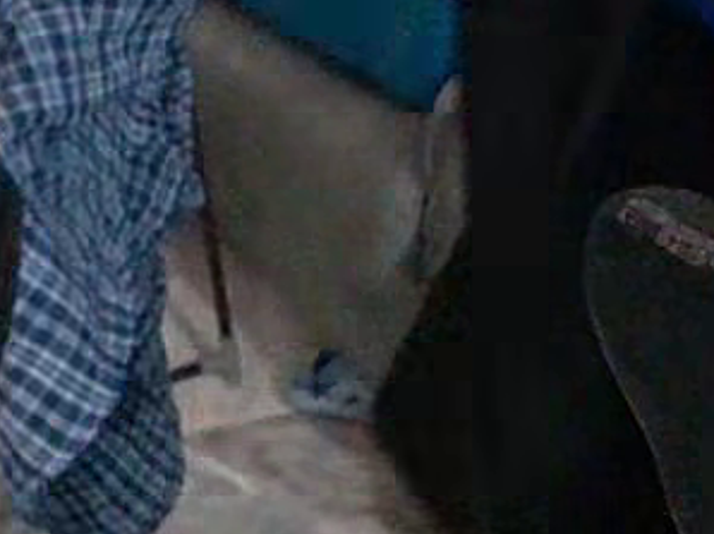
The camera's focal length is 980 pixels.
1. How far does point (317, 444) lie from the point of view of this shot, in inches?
Around 40.8 inches
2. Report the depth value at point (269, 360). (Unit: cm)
Around 111.9 centimeters
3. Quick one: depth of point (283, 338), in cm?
Around 115.5 centimeters
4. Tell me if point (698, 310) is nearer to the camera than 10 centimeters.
Yes
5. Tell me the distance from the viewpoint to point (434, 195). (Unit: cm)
Around 107.5 centimeters
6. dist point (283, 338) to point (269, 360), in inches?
Around 1.7 inches
